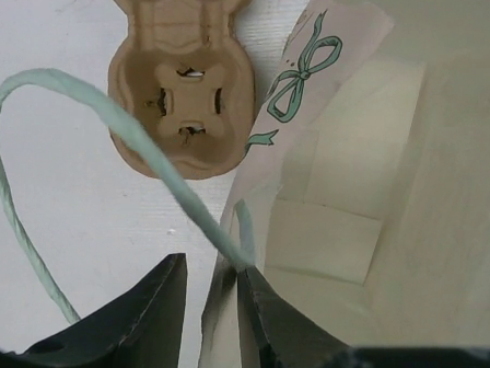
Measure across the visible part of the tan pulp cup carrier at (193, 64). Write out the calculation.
Real size ≈ 9.8 cm
Edge pixels: (111, 64), (249, 64)
Apparent size = 249 − 111 = 138 px
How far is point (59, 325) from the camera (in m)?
0.463
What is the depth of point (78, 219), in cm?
42.3
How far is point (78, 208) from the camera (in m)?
0.420
